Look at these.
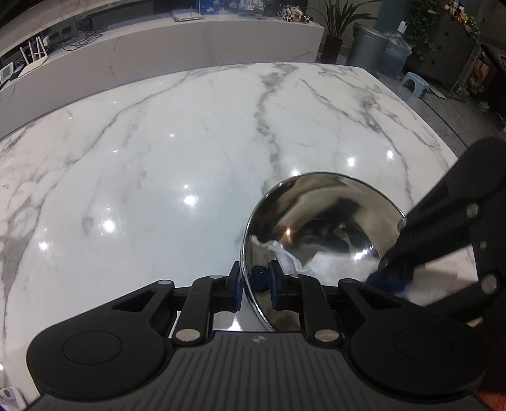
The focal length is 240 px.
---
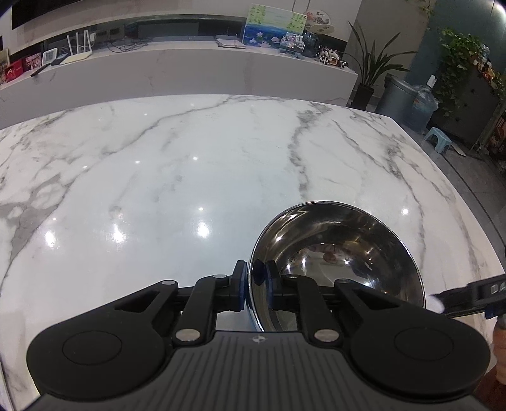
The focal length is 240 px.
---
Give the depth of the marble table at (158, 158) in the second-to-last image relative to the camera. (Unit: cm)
approx. 24.8 centimetres
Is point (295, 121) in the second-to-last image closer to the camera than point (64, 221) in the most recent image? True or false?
false
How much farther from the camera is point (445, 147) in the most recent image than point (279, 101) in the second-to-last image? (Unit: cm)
128.6 centimetres
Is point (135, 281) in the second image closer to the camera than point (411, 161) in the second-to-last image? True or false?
true
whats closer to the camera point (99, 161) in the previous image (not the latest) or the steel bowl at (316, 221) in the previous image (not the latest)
the steel bowl at (316, 221) in the previous image (not the latest)
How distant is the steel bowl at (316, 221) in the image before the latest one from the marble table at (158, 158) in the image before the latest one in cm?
approx. 18.4 centimetres
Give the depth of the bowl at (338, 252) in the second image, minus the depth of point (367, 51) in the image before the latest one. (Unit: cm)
-109.9 centimetres
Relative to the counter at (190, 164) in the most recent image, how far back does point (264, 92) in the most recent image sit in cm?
approx. 105.3 centimetres
